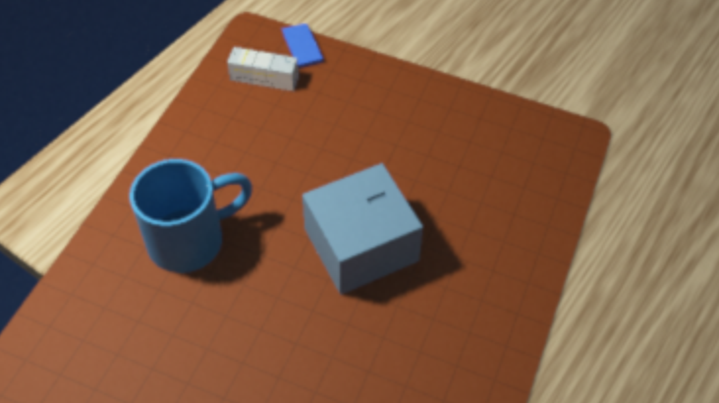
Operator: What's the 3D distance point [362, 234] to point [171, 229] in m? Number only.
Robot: 0.161
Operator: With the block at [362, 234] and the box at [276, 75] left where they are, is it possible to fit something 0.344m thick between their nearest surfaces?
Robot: no
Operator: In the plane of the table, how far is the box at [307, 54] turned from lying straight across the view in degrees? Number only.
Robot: 70
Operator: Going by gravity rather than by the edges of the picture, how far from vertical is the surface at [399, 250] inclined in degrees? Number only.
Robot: 0
